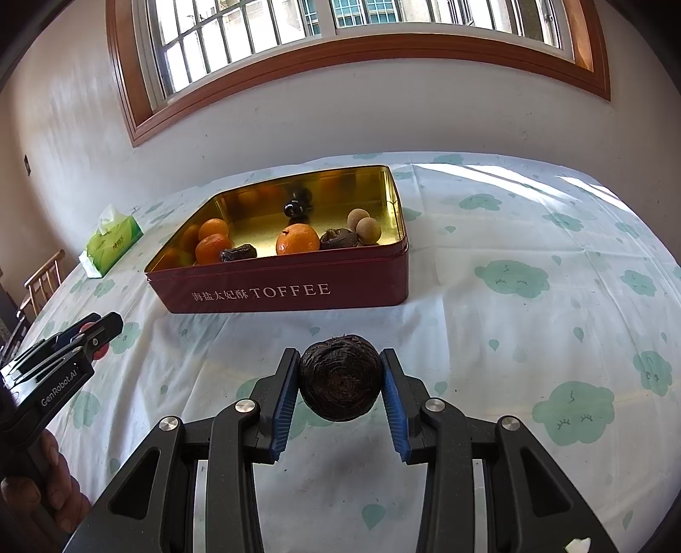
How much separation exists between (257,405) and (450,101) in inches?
26.03

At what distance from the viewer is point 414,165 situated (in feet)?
1.339

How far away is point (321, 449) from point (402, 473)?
4.4 centimetres

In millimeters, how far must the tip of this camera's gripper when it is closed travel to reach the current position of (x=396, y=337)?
52

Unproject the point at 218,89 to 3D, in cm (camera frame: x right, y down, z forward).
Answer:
(-32.8, -54.8, 50.3)

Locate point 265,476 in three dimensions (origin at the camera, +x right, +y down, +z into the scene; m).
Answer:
(-0.039, 0.101, 0.112)

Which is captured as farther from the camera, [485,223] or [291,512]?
[485,223]

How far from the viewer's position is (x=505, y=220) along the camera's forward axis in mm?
247

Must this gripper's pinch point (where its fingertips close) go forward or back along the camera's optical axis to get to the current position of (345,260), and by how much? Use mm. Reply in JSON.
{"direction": "forward", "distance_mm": 35}

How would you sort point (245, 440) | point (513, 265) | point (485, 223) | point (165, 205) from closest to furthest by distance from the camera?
point (245, 440) < point (513, 265) < point (485, 223) < point (165, 205)

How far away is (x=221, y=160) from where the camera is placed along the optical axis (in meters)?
0.668

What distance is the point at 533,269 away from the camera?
18.5 centimetres

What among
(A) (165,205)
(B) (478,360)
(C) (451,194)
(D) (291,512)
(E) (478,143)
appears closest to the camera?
(D) (291,512)

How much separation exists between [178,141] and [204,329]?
0.785 m

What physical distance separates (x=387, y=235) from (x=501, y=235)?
0.121 m

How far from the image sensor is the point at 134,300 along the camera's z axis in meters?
0.256

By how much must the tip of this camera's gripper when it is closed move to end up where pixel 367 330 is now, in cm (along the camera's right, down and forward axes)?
(1.8, -0.9, 4.6)

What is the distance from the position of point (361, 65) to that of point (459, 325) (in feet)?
1.973

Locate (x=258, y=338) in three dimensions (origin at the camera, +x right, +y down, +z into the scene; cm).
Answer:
(-5.9, 3.6, 18.5)

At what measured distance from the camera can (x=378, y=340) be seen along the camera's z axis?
0.168m

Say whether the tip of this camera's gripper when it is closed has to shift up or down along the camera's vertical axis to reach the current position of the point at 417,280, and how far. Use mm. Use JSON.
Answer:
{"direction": "up", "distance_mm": 44}

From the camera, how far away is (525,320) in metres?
0.152

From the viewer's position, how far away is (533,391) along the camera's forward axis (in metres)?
0.115

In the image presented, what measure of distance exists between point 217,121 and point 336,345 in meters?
0.777

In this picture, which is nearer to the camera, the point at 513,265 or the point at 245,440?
the point at 245,440

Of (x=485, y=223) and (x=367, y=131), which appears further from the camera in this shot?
(x=367, y=131)

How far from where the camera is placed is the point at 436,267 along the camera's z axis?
20.9cm
